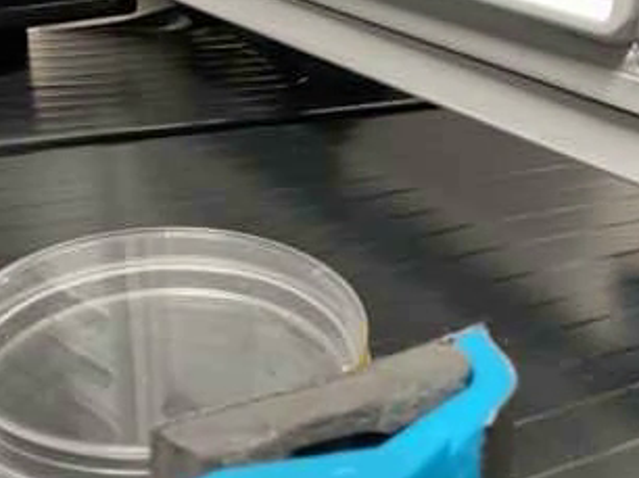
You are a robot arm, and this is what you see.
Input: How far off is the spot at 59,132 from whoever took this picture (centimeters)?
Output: 37.2 centimeters
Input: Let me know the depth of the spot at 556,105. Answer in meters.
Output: 0.269 meters
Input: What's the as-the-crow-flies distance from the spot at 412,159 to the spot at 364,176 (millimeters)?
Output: 28 millimeters
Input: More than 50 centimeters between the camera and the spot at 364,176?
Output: no
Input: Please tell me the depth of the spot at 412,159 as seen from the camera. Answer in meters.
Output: 0.366 meters
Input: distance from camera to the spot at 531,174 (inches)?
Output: 14.1 inches
